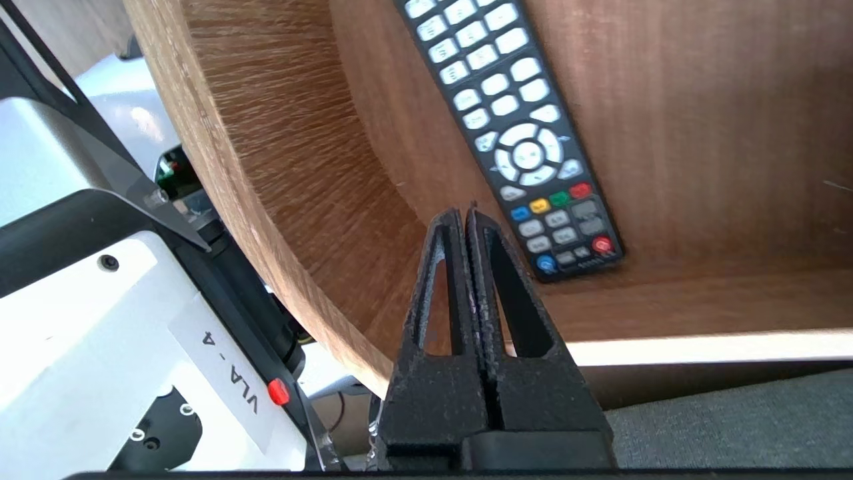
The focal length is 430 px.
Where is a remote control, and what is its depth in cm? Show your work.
Position in the image: (472, 34)
Opposite edges: (470, 148), (563, 100)
Apparent span = √((563 − 470)² + (148 − 100)²) = 105 px
Physical span ≈ 4.8 cm
Distance = focal length × physical span / apparent span = 430 × 4.8 / 105 = 19.7 cm
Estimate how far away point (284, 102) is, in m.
0.184
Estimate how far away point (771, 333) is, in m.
0.171
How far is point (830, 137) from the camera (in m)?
0.184
